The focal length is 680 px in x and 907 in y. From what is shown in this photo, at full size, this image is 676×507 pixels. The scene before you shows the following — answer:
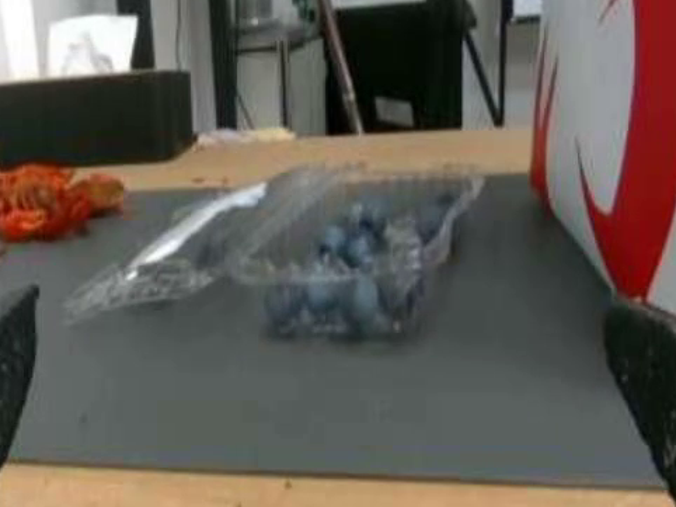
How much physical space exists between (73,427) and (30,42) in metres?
0.700

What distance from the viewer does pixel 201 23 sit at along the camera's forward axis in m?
1.418

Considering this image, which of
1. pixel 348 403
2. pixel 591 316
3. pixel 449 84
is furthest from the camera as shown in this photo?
pixel 449 84

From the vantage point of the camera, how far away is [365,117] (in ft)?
9.028

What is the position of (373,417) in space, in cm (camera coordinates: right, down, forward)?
(1.3, 4.7, 26.1)

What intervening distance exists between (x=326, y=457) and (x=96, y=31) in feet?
2.200

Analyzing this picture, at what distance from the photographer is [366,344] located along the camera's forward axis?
316mm

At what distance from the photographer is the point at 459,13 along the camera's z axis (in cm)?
206.4

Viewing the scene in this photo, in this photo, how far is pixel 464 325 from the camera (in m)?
0.330

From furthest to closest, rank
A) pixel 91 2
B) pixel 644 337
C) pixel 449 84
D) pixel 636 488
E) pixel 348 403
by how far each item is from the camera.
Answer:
pixel 449 84 > pixel 91 2 > pixel 348 403 > pixel 636 488 > pixel 644 337

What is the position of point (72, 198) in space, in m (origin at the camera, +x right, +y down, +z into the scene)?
(-0.207, -0.032, 0.510)

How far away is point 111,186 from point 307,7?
7.328 ft

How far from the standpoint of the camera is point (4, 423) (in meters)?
0.101

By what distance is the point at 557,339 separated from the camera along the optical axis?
313mm

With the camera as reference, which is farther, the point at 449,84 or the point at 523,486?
the point at 449,84

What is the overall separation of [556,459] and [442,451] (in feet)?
0.120

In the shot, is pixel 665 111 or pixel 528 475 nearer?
pixel 528 475

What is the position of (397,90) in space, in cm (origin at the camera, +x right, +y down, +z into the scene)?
(21.9, -46.0, 264.0)

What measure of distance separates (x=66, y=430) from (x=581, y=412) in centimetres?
19.6

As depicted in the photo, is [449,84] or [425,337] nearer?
[425,337]

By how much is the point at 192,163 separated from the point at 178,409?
1.623 feet

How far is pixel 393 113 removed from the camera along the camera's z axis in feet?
8.748

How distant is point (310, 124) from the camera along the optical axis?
247.1 cm
